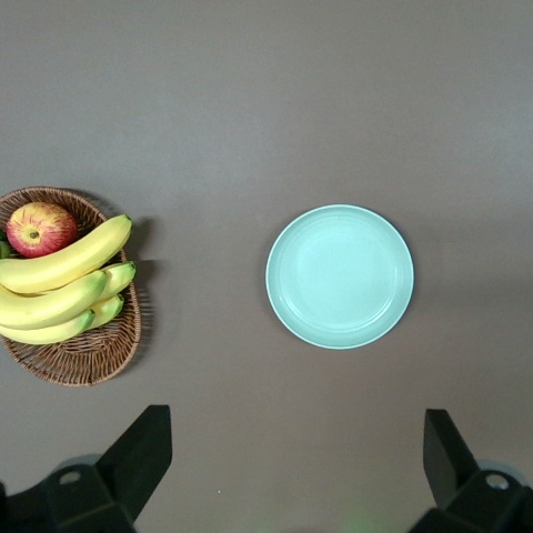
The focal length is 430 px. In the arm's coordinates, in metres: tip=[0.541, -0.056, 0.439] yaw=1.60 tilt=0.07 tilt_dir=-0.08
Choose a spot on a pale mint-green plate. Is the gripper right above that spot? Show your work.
Pale mint-green plate: pixel (340, 265)
Going straight down, the gripper lands at: (320, 267)
Offset right in the image ≈ 0.028 m
Offset up in the image ≈ 0.002 m
Image right, in the arm's axes = (cos(yaw), sin(yaw)) = (cos(1.60), sin(1.60)) = (-0.029, 1.000)
Image up, in the arm's axes = (-sin(yaw), cos(yaw)) = (-1.000, -0.029)
Move = offset right × image right + offset up × image up = 0.028 × (-0.029, 1.000) + 0.002 × (-1.000, -0.029) = (-0.003, 0.028) m
Goal = tip + move = (0.541, -0.056) + (-0.003, 0.028) = (0.538, -0.028) m
Distance to move = √((-0.003)² + 0.028²) = 0.028 m
Lined up (within 0.02 m)? 0.028 ≥ 0.02, so no
